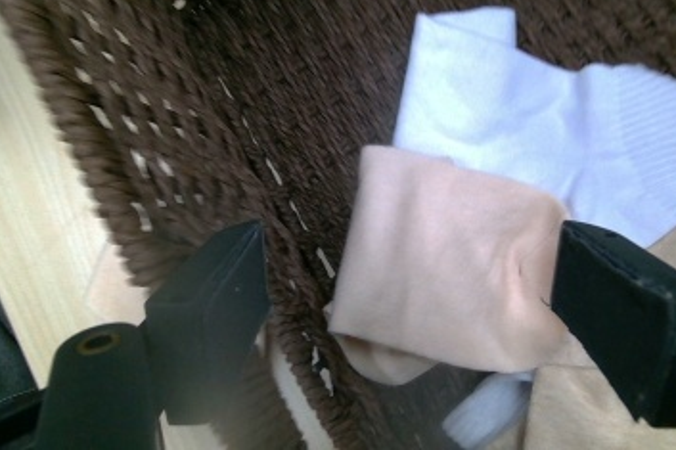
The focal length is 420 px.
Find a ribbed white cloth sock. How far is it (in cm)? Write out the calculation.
Location: (652, 154)
Edges: (567, 205), (623, 65)
Size in pixels = sqrt((623 - 567)^2 + (205 - 65)^2) = 151 px
Physical size ≈ 6.3 cm
Distance from the camera = focal length * physical size / size in pixels = 420 * 6.3 / 151 = 17.5 cm
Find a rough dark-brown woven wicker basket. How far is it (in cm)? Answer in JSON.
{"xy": [265, 125], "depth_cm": 21.3}
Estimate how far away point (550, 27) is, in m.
0.20
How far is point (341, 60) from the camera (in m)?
0.21
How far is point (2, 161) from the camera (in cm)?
24.0
